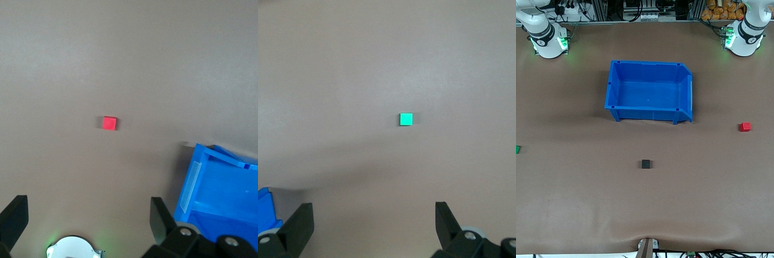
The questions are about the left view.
lateral and vertical gripper move to the red cube at <109, 123>: Right 2.9 centimeters; up 4.5 centimeters.
tool tip to the red cube at <109, 123> along axis: 44.6 centimeters.
